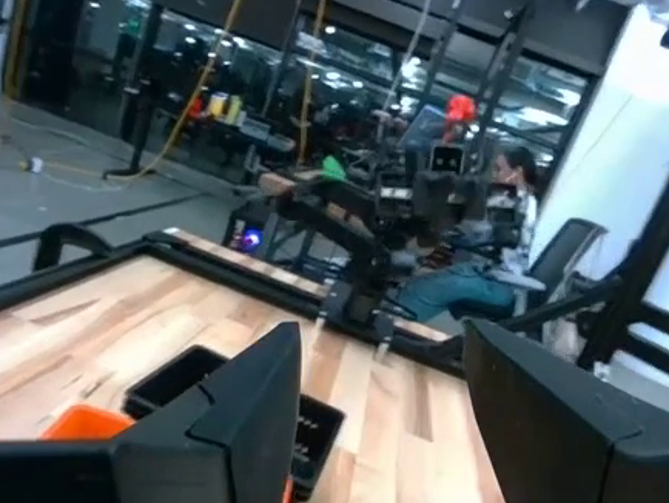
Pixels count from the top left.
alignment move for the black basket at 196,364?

You'd go 5.5 inches to the left and 7.7 inches down.

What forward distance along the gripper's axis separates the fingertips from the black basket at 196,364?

It's 12.0 inches.

